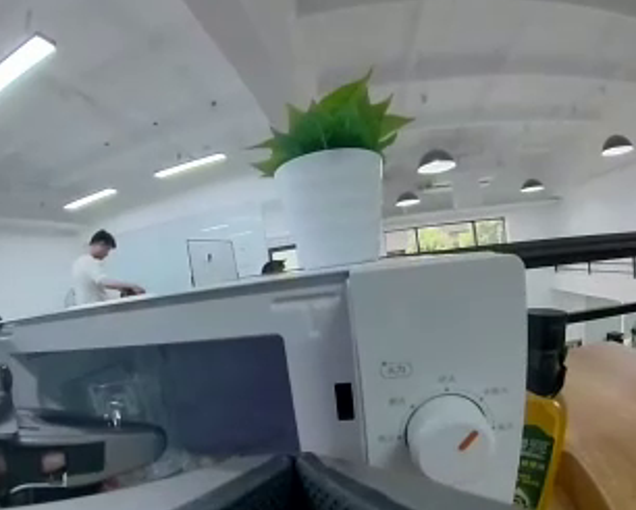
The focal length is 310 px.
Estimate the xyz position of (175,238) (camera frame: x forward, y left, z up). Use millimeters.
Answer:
(5404, 2579, 346)

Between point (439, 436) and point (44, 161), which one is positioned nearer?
point (439, 436)

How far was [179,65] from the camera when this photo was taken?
3.450 m

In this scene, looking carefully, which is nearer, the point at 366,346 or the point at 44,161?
the point at 366,346

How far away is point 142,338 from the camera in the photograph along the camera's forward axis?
18.6cm

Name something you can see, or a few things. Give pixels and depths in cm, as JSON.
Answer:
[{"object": "yellow bottle", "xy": [539, 440], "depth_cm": 18.3}]

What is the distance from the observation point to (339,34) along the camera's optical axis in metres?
3.390

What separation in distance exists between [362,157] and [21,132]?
552.3 centimetres

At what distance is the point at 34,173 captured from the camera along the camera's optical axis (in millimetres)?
4357

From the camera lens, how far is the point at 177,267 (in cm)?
527.7

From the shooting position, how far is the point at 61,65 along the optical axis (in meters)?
2.684

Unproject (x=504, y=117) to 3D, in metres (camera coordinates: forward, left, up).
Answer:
(5.178, -3.349, 2.529)

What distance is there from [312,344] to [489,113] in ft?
20.848

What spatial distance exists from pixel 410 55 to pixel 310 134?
14.873ft

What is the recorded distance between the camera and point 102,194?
5188mm

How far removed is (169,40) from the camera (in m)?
3.011

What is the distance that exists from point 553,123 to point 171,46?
6422mm
